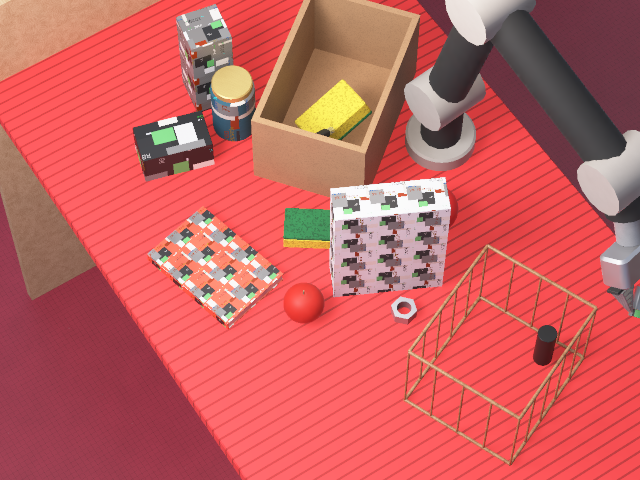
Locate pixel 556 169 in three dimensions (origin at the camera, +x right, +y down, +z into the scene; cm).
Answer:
(41.2, -12.3, 334.5)

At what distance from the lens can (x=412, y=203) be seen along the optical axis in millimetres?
3014

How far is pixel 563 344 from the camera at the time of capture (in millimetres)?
3165

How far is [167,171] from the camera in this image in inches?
130.83

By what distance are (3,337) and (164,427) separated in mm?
405

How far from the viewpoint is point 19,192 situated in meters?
3.747

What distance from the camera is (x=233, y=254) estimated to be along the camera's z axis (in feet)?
10.612

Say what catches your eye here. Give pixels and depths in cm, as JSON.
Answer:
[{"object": "jar", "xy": [232, 103], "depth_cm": 327.2}, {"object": "nut", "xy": [406, 304], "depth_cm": 319.7}]

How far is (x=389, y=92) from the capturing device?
3.220 metres

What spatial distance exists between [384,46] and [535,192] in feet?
1.227

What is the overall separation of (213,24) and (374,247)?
1.628 feet

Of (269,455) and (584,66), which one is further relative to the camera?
(584,66)

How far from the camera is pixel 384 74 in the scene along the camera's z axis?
344.3cm

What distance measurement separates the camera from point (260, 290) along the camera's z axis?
320.0cm

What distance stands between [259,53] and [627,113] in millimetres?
1182

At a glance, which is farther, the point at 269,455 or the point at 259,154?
the point at 259,154

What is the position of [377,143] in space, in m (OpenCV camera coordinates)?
(0.097, -0.163, 3.254)

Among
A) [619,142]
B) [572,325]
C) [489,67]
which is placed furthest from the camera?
[489,67]
